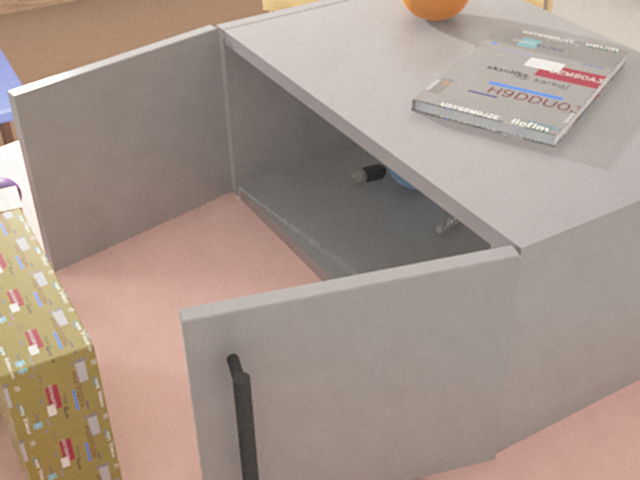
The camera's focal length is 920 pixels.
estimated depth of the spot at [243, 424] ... 57.5 centimetres
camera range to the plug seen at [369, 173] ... 104.0 centimetres
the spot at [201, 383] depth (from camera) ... 59.3 centimetres
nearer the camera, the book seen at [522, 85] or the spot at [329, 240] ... the book seen at [522, 85]
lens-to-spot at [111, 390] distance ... 79.9 centimetres
